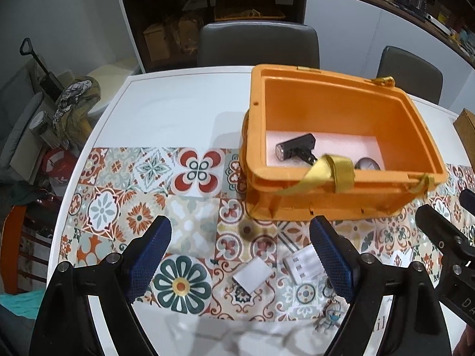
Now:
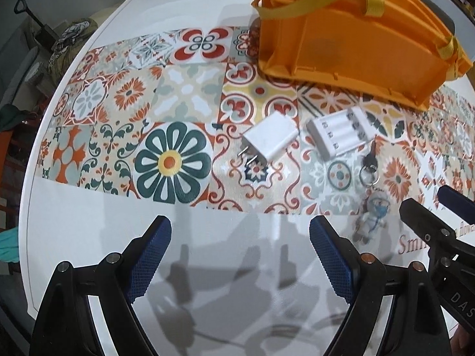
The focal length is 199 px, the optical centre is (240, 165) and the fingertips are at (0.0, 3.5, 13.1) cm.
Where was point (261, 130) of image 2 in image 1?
[246, 274]
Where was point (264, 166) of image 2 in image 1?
[248, 294]
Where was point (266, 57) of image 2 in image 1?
[252, 201]
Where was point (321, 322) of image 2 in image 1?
out of view
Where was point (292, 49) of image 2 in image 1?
[274, 199]
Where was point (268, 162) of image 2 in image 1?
[251, 293]
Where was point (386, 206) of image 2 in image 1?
[338, 315]
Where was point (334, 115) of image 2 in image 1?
[306, 249]
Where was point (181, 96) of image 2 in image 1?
[184, 231]
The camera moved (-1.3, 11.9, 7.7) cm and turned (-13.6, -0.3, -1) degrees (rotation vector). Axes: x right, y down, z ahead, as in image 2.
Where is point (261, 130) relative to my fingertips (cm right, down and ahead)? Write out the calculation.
Match in image 1: (246, 274)
Lens distortion: too large to triangulate
Depth by eye ≈ 18.9 cm
Right of the camera = (x − centre x) × depth ÷ focal length = (261 − 240) × 18.9 ÷ 199 = 2.0 cm
Down from the camera = (y − centre y) × depth ÷ focal length = (130 − 165) × 18.9 ÷ 199 = -3.3 cm
From the fingertips = (right, down, depth) − fingertips = (2.0, -3.3, 18.9) − (0.0, 3.5, 13.1) = (2.0, -6.8, 5.8) cm
Between the fingers? no
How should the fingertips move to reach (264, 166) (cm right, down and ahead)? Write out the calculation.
Match in image 1: (248, 294)
Lens distortion: too large to triangulate
Depth by eye ≈ 19.4 cm
Right of the camera = (x − centre x) × depth ÷ focal length = (264 − 240) × 19.4 ÷ 199 = 2.3 cm
Down from the camera = (y − centre y) × depth ÷ focal length = (166 − 165) × 19.4 ÷ 199 = 0.1 cm
From the fingertips = (right, down, depth) − fingertips = (2.3, 0.1, 19.4) − (0.0, 3.5, 13.1) = (2.3, -3.4, 6.3) cm
Between the fingers? no
